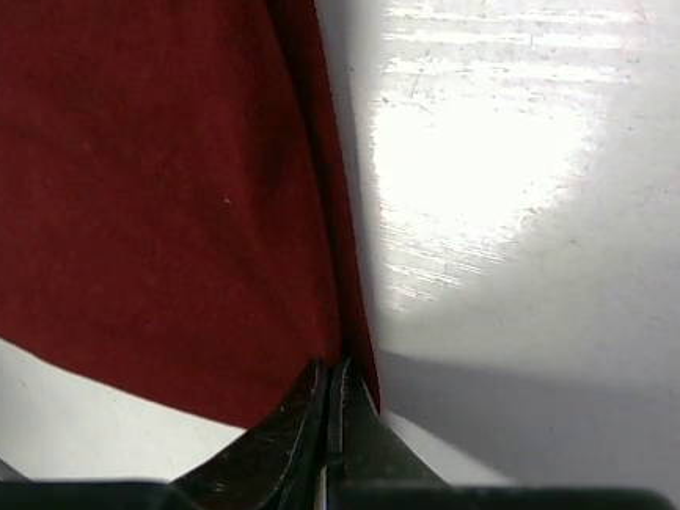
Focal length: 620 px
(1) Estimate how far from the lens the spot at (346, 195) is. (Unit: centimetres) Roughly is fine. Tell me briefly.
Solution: From the viewpoint of this photo, the spot at (346, 195) is 13 cm away.
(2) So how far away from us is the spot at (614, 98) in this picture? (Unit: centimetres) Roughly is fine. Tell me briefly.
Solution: The spot at (614, 98) is at a depth of 9 cm.
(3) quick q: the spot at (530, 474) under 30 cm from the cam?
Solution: Yep.
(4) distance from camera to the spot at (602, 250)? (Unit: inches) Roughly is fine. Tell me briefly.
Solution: The distance from the camera to the spot at (602, 250) is 4 in.
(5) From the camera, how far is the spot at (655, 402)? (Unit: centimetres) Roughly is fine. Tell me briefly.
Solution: Relative to the camera, the spot at (655, 402) sits at a depth of 11 cm.
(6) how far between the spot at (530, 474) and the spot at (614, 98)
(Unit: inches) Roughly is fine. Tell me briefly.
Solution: The straight-line distance between the spot at (530, 474) and the spot at (614, 98) is 3 in.
